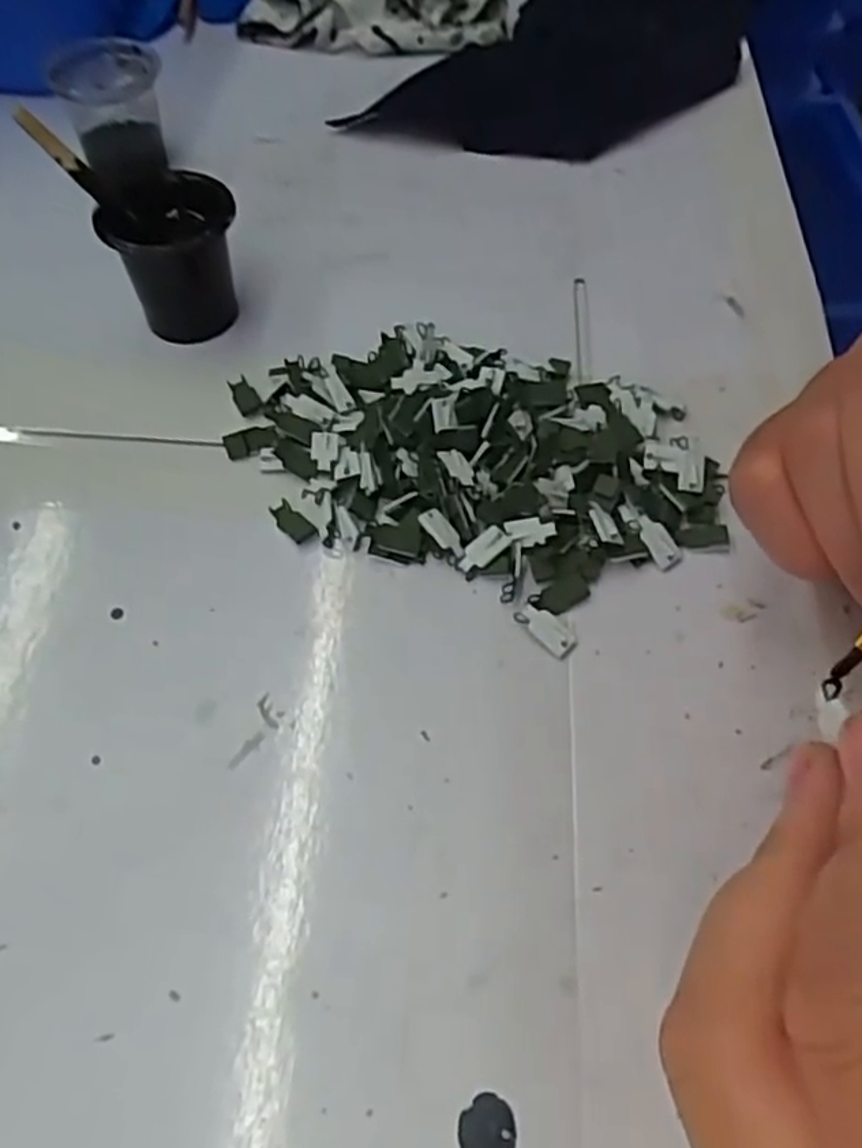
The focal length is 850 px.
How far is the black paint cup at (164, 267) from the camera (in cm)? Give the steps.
Edge pixels: (176, 169), (175, 343)
Actual span ≈ 5.0 cm
Span in pixels = sqrt((176 - 175)^2 + (343 - 169)^2) = 174 px
Depth = focal length * actual span / span in pixels = 850 * 5.0 / 174 = 24.4 cm
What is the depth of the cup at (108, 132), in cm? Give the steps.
Edge pixels: (88, 40), (160, 187)
Actual span ≈ 5.7 cm
Span in pixels = sqrt((160 - 88)^2 + (187 - 40)^2) = 164 px
Depth = focal length * actual span / span in pixels = 850 * 5.7 / 164 = 29.5 cm
